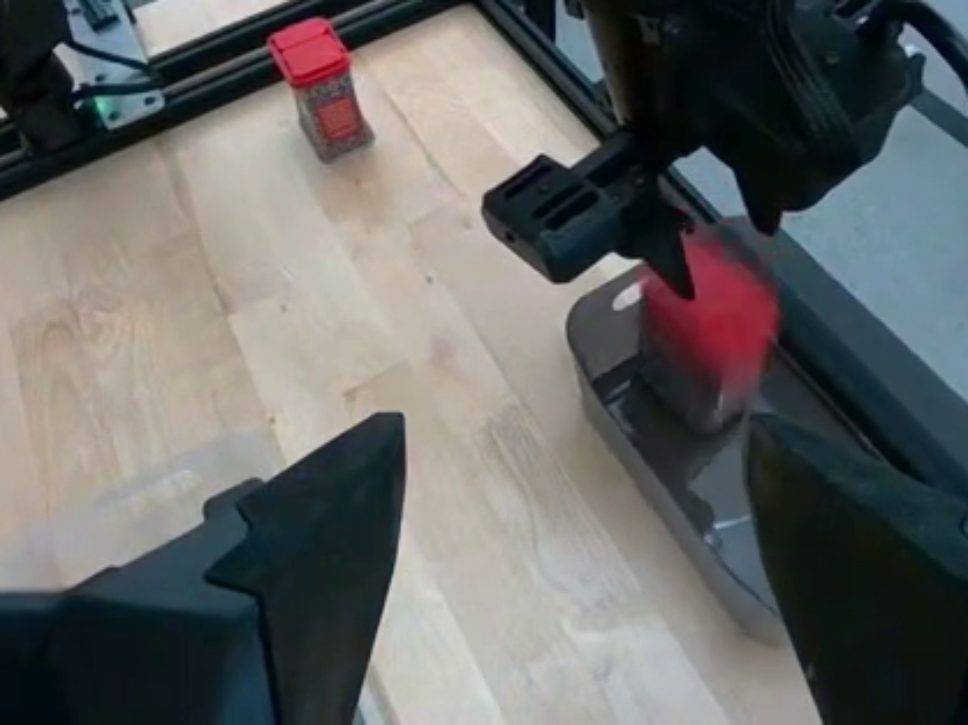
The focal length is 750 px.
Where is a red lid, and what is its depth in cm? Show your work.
Location: (306, 49)
Edges: (278, 67), (336, 38)
Span in pixels = √((336 − 278)² + (67 − 38)²) = 65 px
True span ≈ 4.6 cm
Distance from the camera = focal length × true span / span in pixels = 750 × 4.6 / 65 = 53.1 cm
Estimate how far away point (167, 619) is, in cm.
4.4
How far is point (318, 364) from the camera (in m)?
0.487
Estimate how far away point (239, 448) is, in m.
0.460
